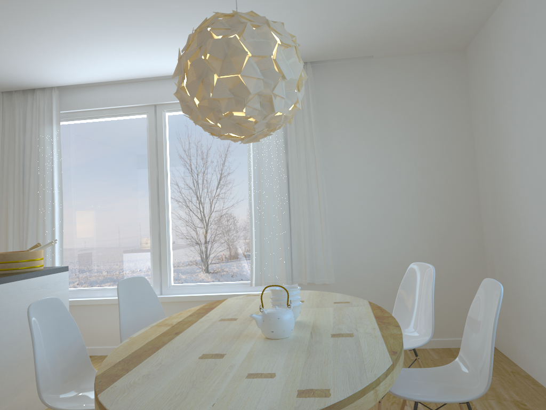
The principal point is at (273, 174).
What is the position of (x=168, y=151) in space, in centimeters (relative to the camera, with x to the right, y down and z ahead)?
(-106, -24, 482)

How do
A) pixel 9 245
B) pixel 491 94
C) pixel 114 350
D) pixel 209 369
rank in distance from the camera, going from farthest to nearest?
pixel 9 245 → pixel 491 94 → pixel 114 350 → pixel 209 369

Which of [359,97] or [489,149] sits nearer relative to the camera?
[489,149]

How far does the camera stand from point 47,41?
3710 millimetres

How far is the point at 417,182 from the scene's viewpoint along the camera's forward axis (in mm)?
4376

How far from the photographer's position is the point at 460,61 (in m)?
4.42

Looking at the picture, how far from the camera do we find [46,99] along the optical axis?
4878 millimetres

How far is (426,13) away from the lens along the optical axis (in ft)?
11.7

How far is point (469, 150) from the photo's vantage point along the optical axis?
171 inches

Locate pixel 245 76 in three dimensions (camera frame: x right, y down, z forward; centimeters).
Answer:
(-12, -42, 200)

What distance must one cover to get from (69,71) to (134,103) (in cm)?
67

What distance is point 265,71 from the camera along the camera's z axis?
2.03 meters

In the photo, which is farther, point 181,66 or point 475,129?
point 475,129

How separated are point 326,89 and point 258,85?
2645 millimetres

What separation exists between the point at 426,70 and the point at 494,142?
102cm

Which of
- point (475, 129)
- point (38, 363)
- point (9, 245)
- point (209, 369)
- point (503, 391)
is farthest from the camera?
point (9, 245)

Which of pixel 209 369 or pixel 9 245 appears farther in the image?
pixel 9 245

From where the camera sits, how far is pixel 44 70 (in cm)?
436

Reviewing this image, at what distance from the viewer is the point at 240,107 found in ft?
6.70

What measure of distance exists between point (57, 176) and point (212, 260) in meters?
1.80

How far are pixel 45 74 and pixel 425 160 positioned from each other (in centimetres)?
366

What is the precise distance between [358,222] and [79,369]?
109 inches

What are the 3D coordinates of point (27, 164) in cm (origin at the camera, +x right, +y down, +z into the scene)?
(-250, -11, 481)
